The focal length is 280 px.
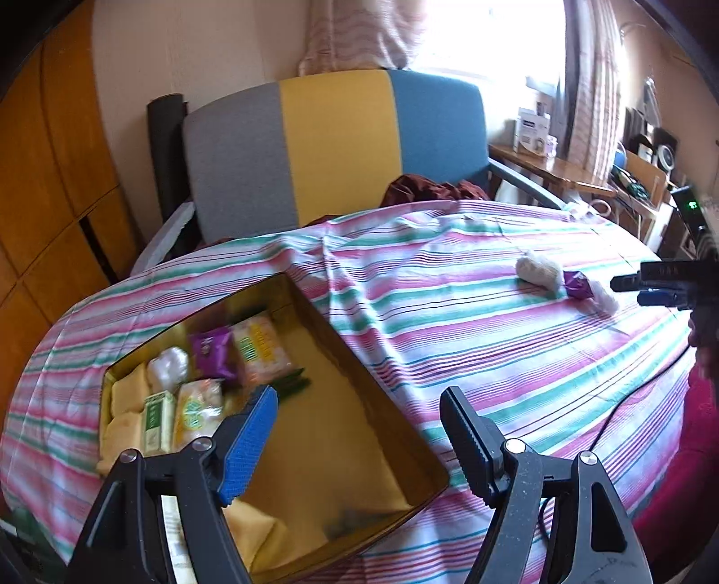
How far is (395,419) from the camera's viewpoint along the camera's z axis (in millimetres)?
201

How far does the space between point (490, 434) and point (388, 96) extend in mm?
1017

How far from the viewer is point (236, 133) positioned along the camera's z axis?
72.3 cm

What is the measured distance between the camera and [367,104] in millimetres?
732

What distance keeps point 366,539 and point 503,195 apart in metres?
1.661

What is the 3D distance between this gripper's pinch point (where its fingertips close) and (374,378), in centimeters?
7.4

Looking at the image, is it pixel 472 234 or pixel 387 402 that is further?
pixel 472 234

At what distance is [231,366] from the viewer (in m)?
0.269

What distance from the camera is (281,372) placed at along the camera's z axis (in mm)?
257

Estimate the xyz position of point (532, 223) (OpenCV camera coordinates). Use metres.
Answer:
(0.383, -0.199, 0.490)

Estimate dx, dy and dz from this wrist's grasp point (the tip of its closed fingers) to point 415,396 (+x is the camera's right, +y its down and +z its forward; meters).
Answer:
(0.052, 0.039, 0.105)

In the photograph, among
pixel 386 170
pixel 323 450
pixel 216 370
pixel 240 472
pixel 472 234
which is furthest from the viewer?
pixel 386 170

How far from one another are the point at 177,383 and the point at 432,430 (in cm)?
26.6

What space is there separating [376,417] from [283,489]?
106mm

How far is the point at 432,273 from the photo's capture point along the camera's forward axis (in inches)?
14.78

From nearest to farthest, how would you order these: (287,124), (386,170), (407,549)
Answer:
(407,549), (287,124), (386,170)

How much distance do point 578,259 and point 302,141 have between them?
85.3 cm

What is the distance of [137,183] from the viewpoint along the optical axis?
90.1cm

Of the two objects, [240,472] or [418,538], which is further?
[418,538]

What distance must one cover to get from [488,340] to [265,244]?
1.255 feet

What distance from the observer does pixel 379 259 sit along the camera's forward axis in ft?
1.335

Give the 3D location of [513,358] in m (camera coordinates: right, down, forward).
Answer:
(0.171, 0.049, 0.265)

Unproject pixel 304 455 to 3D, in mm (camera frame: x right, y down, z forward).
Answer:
(-46, 123, 214)

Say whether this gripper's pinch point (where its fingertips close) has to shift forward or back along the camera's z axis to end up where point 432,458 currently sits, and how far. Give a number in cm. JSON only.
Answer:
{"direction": "forward", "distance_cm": 3.2}

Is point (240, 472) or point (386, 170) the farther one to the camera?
point (386, 170)

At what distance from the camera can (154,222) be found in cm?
105.9

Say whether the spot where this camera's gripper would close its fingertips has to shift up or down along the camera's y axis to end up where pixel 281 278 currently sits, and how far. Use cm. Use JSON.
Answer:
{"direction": "up", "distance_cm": 7.6}
